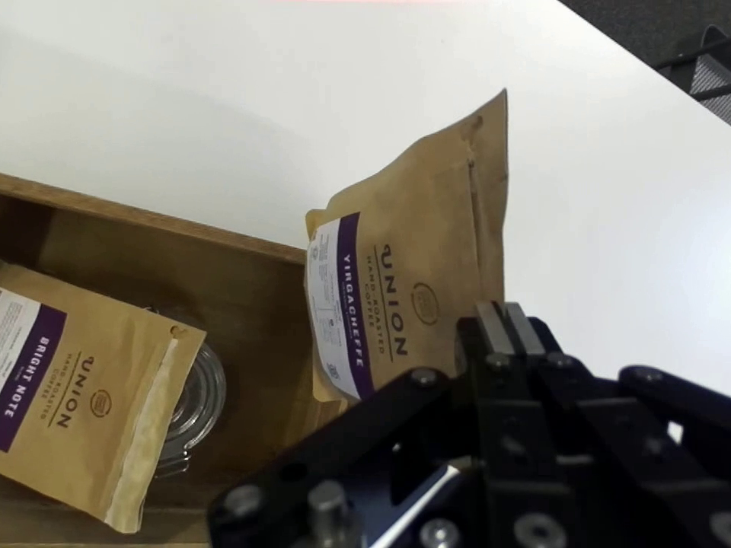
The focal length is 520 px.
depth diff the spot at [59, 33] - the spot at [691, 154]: -11.3 inches
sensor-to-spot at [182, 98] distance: 18.6 inches
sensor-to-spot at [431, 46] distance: 22.2 inches
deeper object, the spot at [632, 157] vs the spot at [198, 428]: The spot at [632, 157]
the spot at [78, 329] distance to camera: 14.1 inches
